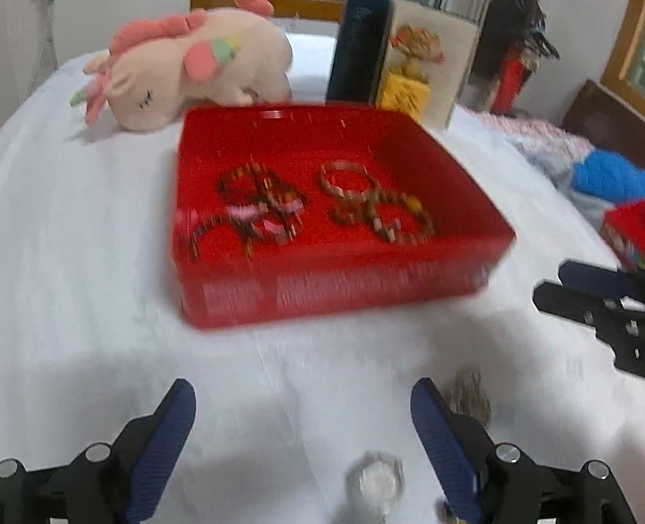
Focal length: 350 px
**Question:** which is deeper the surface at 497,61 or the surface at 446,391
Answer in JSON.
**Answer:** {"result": "surface at 497,61"}

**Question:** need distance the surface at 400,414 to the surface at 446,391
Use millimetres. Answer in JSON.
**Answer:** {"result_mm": 40}

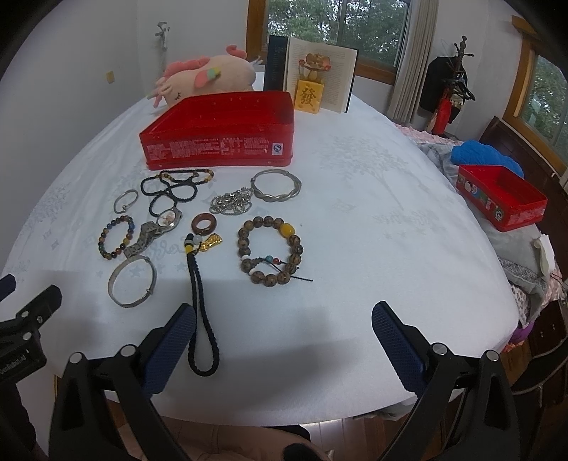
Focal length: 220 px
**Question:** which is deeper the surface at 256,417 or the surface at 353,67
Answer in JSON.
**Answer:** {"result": "surface at 353,67"}

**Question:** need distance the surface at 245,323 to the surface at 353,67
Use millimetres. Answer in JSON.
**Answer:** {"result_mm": 640}

